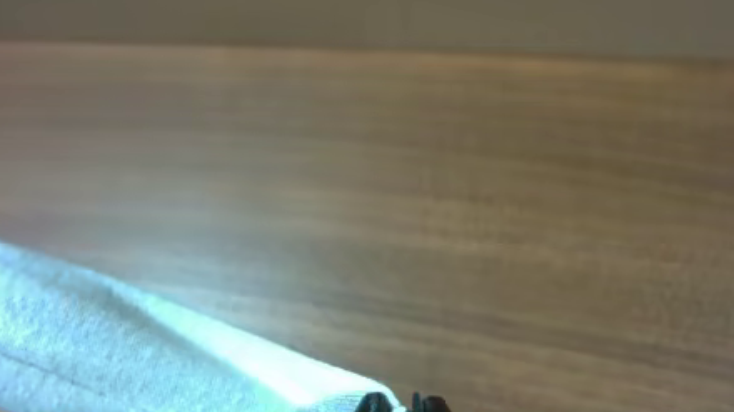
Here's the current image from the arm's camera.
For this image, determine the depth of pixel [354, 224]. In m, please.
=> 0.393 m
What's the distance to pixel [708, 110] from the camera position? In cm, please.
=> 36.8 cm
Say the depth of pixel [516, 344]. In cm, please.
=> 32.5 cm
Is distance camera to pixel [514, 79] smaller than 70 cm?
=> yes
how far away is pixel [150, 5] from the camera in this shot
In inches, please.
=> 19.4 in
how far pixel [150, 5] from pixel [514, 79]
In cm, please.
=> 32.1 cm
